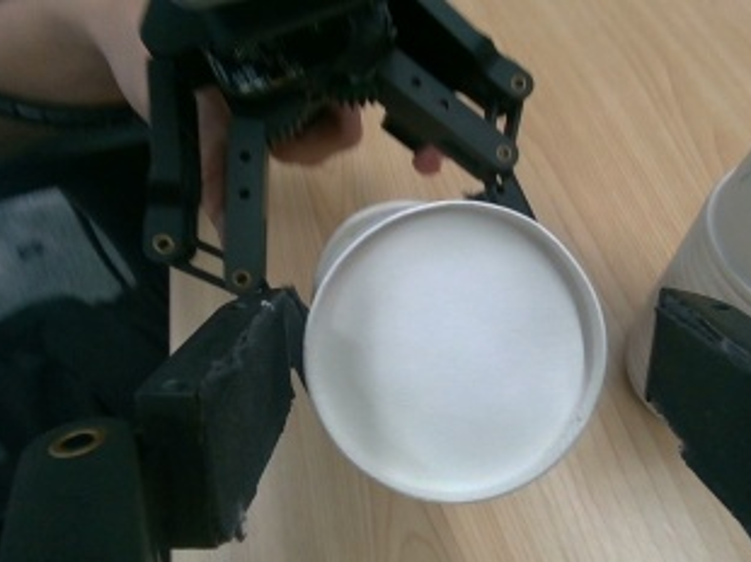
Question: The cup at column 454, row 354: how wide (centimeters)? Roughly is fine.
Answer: 6 centimeters.

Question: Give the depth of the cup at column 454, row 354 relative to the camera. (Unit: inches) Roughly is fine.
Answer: 4 inches.

